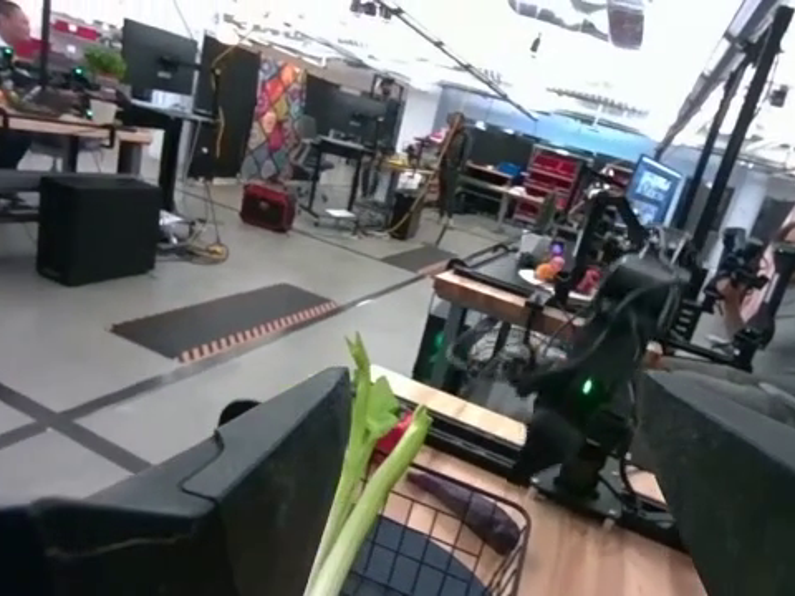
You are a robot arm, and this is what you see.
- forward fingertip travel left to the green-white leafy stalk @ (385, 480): 12.2 in
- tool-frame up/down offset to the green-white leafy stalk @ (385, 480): 10.5 in down
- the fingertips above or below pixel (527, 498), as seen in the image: above
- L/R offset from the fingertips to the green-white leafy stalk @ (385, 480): 3.1 in left
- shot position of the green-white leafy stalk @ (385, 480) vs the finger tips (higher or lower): lower
